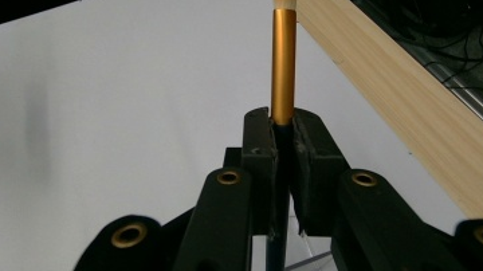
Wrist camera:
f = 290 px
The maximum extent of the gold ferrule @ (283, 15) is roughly 37 mm.
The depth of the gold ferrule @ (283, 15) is 91 mm.
